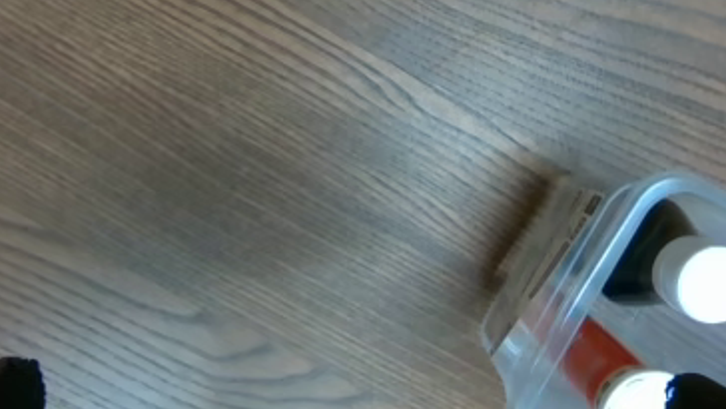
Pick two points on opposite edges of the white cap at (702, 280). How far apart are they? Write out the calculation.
Real span ≈ 2.8 cm
Edges: (686, 313), (720, 245)
Apparent span = sqrt((720 - 686)^2 + (313 - 245)^2) = 76 px
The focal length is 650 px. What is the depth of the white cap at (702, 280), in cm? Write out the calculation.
Depth = focal length * real span / apparent span = 650 * 2.8 / 76 = 23.9 cm
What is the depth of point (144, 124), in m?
0.332
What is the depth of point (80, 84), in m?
0.327
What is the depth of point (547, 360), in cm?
26.4
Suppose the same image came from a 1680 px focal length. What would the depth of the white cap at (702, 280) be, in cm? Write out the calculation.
Depth = focal length * real span / apparent span = 1680 * 2.8 / 76 = 61.9 cm
